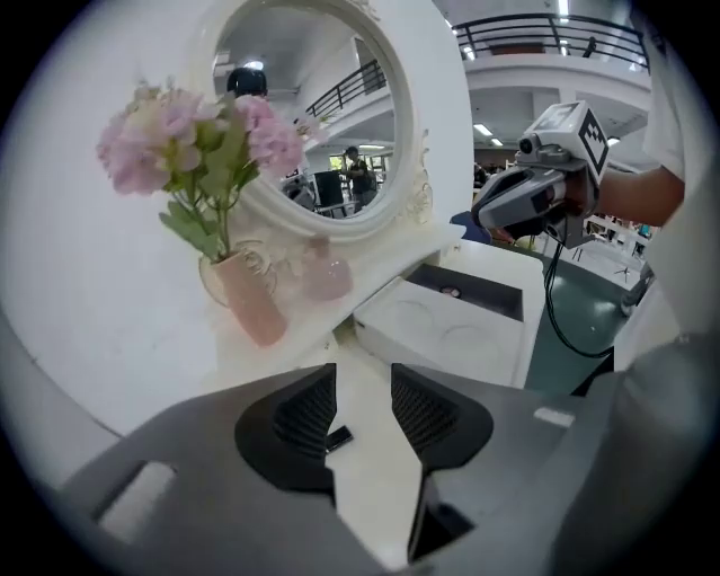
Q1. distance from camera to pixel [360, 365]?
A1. 264 millimeters

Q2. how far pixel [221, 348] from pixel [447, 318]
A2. 343 millimeters

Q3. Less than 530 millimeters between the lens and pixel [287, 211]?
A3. Yes

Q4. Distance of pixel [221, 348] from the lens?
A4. 212 millimeters

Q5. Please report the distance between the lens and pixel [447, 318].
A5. 227 millimeters

